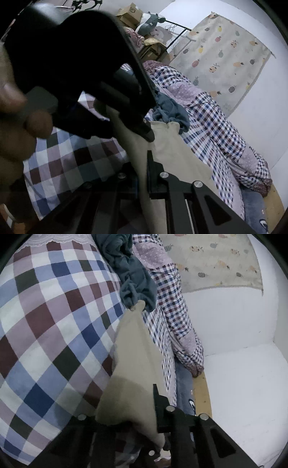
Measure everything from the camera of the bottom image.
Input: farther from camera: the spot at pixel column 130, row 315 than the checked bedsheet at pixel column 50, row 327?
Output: yep
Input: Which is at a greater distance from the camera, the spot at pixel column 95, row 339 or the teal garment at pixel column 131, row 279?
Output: the teal garment at pixel column 131, row 279
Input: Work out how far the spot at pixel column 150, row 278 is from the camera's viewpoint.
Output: 299 millimeters
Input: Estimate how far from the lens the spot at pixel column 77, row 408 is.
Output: 93 millimeters
